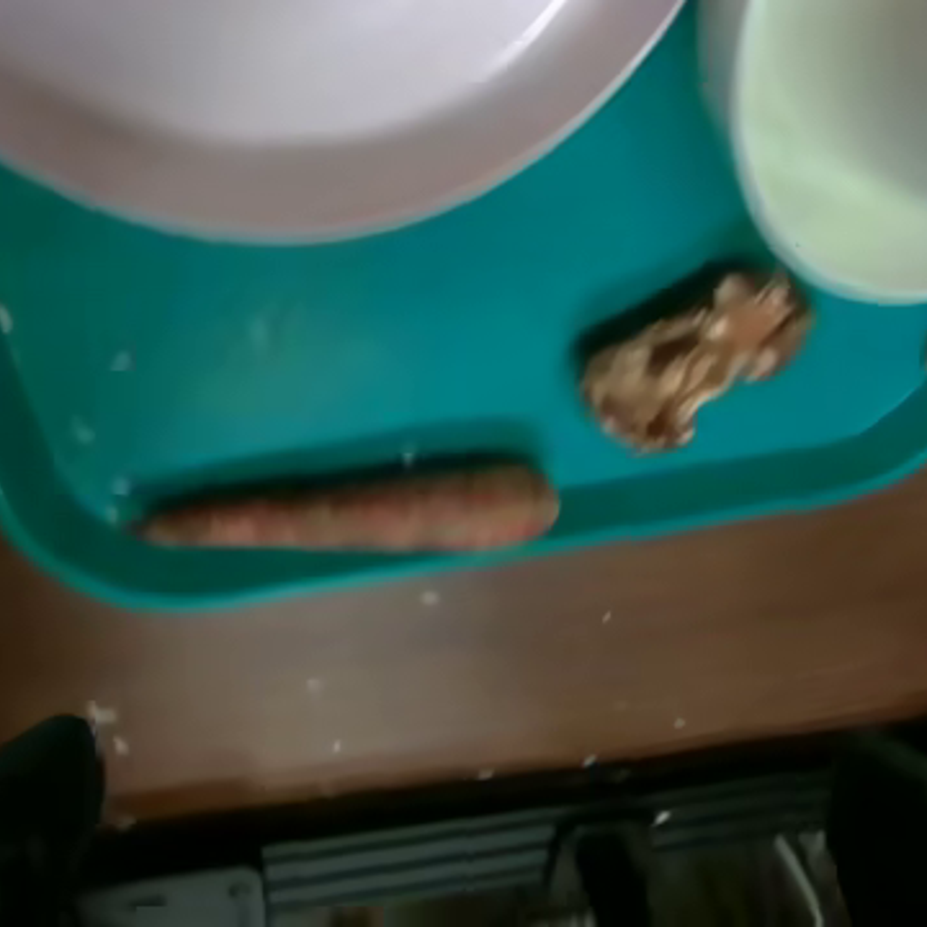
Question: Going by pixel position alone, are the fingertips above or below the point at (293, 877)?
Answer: Above

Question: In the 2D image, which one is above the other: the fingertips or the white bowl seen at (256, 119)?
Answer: The white bowl seen at (256, 119)

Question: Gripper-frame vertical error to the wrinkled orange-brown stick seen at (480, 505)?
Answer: 4.3 cm down

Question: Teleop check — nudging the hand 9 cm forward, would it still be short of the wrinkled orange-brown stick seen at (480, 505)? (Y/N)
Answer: Y

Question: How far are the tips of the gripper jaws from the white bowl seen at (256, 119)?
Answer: Roughly 14.9 cm

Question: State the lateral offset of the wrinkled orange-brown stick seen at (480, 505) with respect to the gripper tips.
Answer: 0.4 cm right

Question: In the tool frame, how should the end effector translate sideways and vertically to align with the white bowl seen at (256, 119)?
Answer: 4.6 cm left / 6.0 cm up

